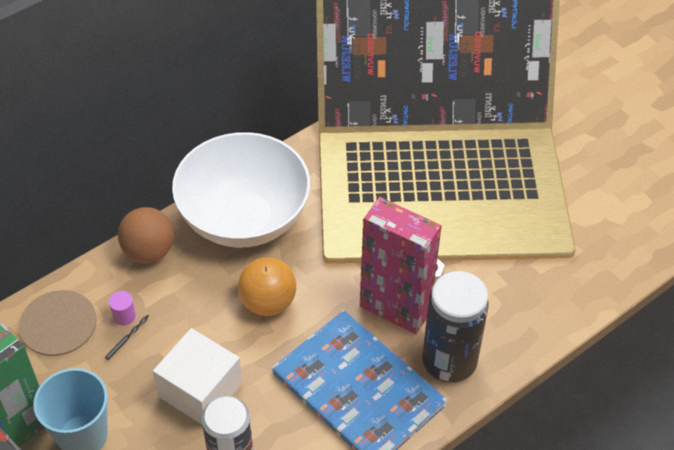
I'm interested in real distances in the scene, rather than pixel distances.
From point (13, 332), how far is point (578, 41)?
0.957 m

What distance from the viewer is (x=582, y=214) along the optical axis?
63.94 inches

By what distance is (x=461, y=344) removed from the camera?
1383 mm

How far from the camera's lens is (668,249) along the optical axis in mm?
1589

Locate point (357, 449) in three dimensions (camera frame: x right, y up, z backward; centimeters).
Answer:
(2.4, -26.6, -139.3)

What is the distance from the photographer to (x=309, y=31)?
1.939m

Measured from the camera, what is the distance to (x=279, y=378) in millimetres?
1457

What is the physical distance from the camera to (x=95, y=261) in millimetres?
1569

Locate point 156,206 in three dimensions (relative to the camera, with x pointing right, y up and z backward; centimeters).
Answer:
(-30.4, 3.1, -197.8)

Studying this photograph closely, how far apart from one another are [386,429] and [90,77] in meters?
0.675

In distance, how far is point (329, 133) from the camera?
5.567 feet

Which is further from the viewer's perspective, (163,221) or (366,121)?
(366,121)

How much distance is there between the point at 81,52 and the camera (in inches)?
64.52

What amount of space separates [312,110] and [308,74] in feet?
0.306

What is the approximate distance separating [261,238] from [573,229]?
43.1 centimetres

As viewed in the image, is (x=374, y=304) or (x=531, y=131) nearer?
(x=374, y=304)

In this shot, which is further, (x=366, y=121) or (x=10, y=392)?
(x=366, y=121)
